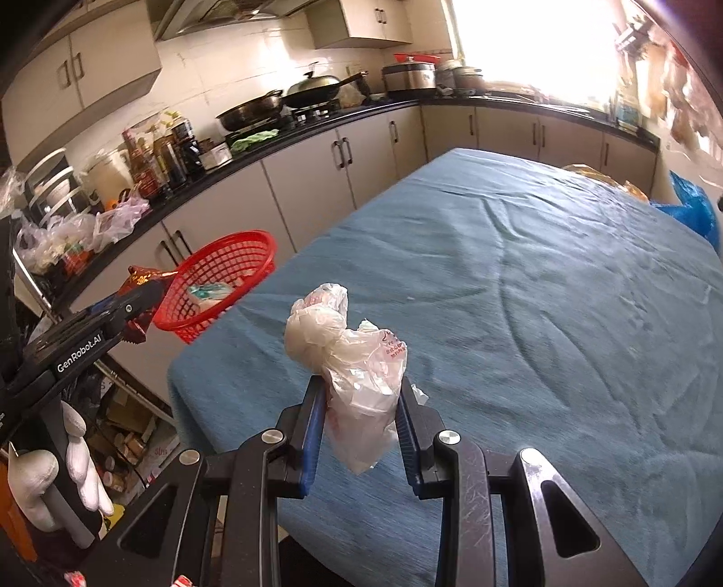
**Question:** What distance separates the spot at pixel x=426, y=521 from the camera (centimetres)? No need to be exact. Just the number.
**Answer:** 12

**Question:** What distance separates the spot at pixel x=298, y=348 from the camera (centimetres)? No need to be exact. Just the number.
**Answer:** 12

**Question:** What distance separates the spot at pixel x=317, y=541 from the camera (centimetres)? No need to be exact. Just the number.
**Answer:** 12

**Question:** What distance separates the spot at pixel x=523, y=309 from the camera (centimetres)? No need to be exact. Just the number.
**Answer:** 21

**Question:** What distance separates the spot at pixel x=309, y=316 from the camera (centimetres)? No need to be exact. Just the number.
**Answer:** 12

